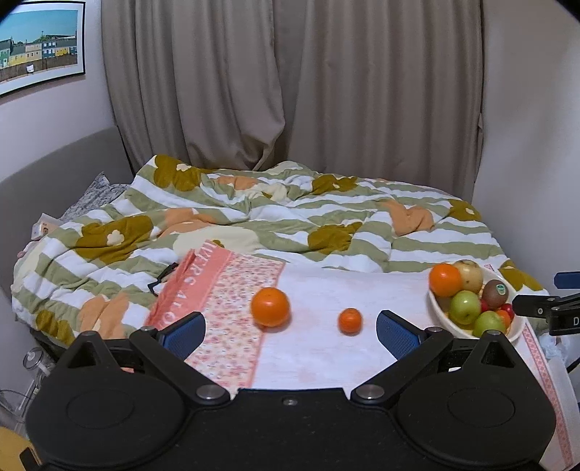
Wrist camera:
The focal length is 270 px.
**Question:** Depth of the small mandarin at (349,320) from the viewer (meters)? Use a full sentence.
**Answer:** From the lens, the small mandarin at (349,320) is about 0.369 m away.

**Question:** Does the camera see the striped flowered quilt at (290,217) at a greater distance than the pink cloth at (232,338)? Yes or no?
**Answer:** yes

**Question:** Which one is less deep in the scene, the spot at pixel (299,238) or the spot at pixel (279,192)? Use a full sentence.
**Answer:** The nearer to the camera, of the spot at pixel (299,238) and the spot at pixel (279,192), is the spot at pixel (299,238).

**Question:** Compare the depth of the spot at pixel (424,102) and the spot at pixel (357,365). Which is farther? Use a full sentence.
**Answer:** Between the spot at pixel (424,102) and the spot at pixel (357,365), the greater distance from the camera belongs to the spot at pixel (424,102).

